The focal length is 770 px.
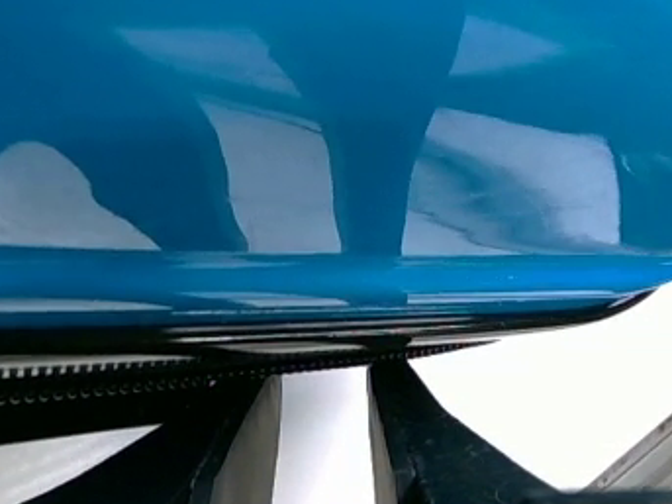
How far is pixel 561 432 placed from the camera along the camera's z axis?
0.325 m

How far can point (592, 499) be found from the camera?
33 millimetres

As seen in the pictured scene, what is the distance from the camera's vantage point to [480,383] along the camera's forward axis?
30.4 cm

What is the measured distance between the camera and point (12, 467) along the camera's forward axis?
20.4 cm

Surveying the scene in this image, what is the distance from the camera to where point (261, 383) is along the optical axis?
12.7 cm

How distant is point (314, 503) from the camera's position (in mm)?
251

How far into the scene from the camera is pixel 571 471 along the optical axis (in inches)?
12.77

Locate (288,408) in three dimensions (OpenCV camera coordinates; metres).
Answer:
(-0.015, 0.052, 0.253)

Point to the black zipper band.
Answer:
(71, 381)

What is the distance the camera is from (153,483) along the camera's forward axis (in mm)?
80
